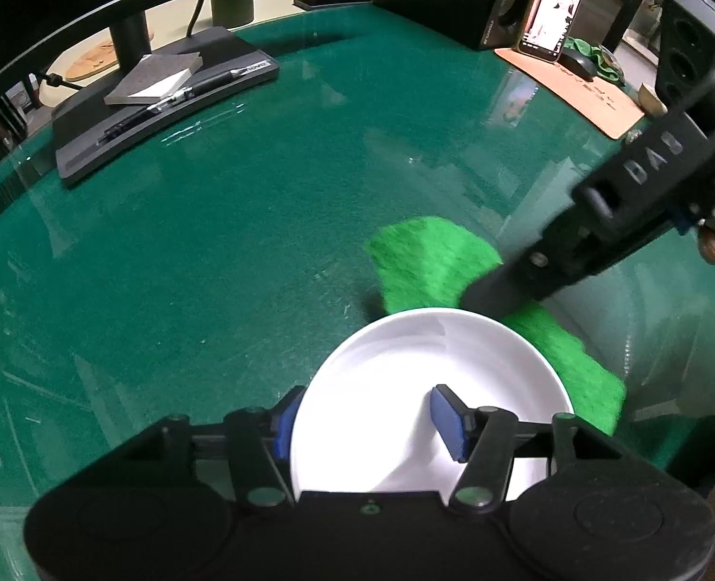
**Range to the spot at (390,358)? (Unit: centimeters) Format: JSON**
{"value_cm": 13.9}

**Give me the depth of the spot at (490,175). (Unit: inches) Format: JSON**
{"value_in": 10.0}

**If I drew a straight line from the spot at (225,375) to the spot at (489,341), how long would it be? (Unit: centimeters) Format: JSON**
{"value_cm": 12.6}

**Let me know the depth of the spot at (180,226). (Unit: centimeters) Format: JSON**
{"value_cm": 20.3}

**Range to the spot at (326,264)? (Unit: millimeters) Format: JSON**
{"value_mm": 200}

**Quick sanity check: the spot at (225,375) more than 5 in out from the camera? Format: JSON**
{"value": true}

